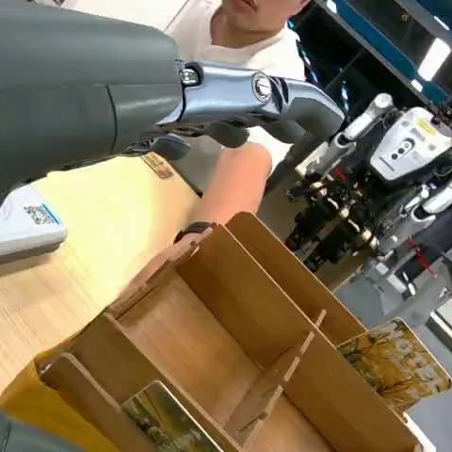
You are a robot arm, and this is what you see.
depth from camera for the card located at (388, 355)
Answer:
Roughly 25.4 cm.
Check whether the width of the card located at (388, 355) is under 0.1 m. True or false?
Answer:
True.
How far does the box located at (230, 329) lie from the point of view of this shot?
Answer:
Roughly 29.6 cm.
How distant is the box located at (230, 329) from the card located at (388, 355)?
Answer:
Roughly 10.8 cm.
